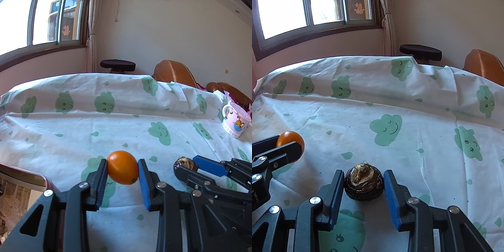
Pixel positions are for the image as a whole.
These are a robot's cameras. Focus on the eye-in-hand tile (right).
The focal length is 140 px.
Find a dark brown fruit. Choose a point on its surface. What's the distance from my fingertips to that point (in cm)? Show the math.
Where the fingertips would meet: at (363, 176), depth ≈ 12.9 cm
Dark brown fruit: at (364, 185), depth ≈ 11.2 cm
Ahead = object depth - fingertip depth = 11.2 - 12.9 = -1.7 cm
Right of the fingertips ≈ 0.0 cm
Down from the fingertips ≈ 0.4 cm
Distance = sqrt(ahead^2 + right^2 + down^2) = sqrt((-1.7)^2 + 0.0^2 + 0.4^2) = 1.7 cm
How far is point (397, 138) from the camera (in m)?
0.180
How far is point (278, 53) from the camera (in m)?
0.844
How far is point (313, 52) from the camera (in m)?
1.113
